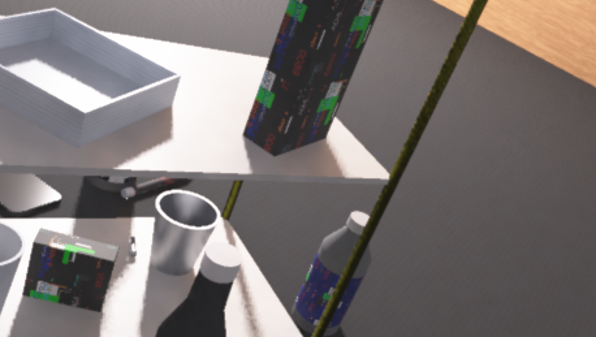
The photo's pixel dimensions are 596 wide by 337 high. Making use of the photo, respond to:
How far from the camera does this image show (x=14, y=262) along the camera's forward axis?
0.66 metres

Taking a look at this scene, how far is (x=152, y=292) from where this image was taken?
825 mm

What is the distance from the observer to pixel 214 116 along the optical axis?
695 mm

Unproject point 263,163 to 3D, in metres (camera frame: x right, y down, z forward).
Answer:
(-0.031, -0.004, 0.648)

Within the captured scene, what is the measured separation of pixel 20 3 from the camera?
141.9cm

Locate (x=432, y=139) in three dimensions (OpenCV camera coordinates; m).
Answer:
(0.308, -0.065, 1.589)

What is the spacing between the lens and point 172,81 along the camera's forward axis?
0.66 m

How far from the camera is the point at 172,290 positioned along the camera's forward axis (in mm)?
838

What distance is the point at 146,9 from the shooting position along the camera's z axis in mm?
1639

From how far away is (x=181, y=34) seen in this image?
158.6 centimetres

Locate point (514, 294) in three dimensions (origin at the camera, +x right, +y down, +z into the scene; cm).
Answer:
(35.6, 20.7, 111.9)

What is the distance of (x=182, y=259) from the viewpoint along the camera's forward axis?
84.8 cm
